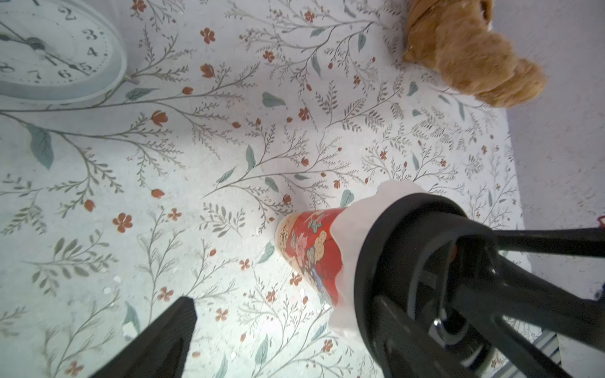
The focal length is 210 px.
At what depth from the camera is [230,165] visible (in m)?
0.241

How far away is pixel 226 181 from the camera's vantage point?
0.239m

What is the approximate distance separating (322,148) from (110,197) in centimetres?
23.7

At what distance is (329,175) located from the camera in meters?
0.283

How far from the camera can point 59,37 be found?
0.149 m

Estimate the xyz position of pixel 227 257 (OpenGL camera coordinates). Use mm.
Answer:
(-66, -73, -235)

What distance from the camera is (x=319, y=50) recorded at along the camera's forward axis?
0.289m

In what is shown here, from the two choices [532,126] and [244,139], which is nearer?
[244,139]

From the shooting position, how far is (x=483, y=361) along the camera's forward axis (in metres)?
0.093

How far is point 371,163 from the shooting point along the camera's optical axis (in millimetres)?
309

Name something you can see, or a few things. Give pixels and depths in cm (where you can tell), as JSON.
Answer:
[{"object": "black lid", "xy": [409, 261], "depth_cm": 8.5}, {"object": "leak-proof paper", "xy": [355, 229]}]

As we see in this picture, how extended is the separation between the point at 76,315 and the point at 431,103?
0.528 m

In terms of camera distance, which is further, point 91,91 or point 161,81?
point 161,81

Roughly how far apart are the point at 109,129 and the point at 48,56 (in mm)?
62

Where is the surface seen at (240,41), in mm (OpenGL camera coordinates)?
(-55, 164, -253)

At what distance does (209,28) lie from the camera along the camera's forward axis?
24.1 centimetres

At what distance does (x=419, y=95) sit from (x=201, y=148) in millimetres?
353

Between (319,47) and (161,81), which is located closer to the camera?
(161,81)
